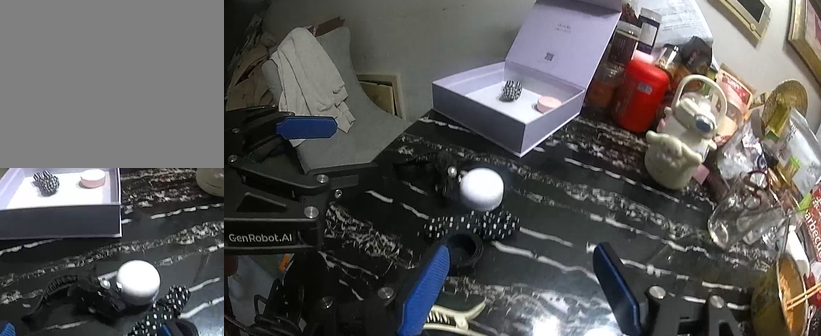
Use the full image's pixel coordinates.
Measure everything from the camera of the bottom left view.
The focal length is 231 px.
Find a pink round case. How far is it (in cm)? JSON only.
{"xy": [93, 178], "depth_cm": 43.3}
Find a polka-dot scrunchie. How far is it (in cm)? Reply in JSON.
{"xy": [157, 320], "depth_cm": 21.9}
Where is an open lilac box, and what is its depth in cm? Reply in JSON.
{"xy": [54, 215], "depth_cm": 32.6}
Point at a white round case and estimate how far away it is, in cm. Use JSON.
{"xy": [138, 279], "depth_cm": 24.4}
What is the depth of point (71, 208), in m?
0.315
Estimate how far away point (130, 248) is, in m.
0.326
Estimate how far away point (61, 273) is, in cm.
30.6
